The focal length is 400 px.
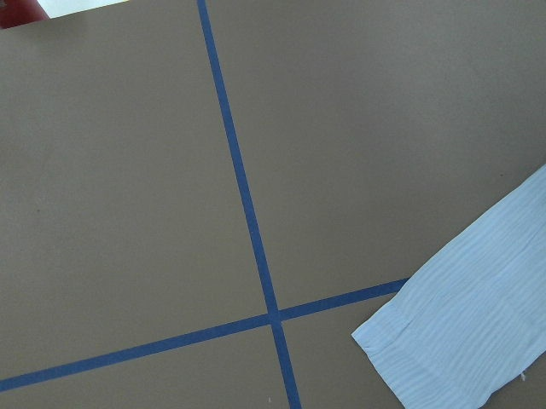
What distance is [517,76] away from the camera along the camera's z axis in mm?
432

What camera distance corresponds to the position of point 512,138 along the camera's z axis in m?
0.412

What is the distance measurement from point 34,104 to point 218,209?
245mm

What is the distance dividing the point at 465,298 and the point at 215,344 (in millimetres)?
234

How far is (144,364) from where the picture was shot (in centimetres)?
36.0

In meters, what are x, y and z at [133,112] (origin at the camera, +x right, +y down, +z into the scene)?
(-0.153, -0.103, 0.434)

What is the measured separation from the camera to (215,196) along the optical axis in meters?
0.403

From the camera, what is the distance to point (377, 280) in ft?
1.230

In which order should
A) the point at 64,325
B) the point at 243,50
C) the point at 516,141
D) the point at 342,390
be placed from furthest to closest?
the point at 243,50 > the point at 516,141 > the point at 64,325 > the point at 342,390

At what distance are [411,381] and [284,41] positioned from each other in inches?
14.75

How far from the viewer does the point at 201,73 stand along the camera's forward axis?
1.460 feet

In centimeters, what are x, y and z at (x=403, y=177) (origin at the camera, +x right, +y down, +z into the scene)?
(13.2, -3.0, 40.3)

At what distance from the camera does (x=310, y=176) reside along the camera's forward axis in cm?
40.6

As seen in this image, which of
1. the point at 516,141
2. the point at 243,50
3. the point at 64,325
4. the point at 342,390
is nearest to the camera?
the point at 342,390

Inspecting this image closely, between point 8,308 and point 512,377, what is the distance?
1.530 ft

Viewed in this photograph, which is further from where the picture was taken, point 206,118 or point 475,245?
point 206,118

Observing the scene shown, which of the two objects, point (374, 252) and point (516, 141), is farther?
point (516, 141)

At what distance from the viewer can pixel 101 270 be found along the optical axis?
0.385 meters

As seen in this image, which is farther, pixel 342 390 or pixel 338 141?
pixel 338 141

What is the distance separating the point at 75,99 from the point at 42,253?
17.3 cm

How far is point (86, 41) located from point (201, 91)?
0.156 meters

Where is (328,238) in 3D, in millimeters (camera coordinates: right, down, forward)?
(53, 31, 388)

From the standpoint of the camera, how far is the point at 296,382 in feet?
1.154
